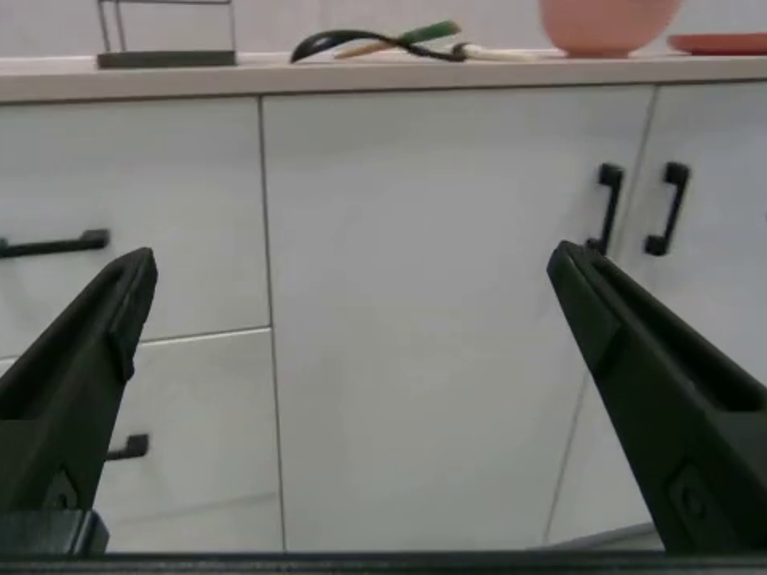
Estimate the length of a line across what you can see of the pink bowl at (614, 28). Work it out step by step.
Physical size ≈ 12.5 cm
Edges: (545, 28), (663, 28)
Apparent size = 663 − 545 = 118 px
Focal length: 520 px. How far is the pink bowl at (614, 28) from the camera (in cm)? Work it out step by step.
Depth = focal length × physical size / apparent size = 520 × 12.5 / 118 = 55.1 cm
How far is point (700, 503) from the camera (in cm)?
8.2
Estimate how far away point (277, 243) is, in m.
0.496
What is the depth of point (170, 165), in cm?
44.6
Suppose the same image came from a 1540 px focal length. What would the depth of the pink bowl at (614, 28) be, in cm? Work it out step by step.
Depth = focal length × physical size / apparent size = 1540 × 12.5 / 118 = 163.1 cm
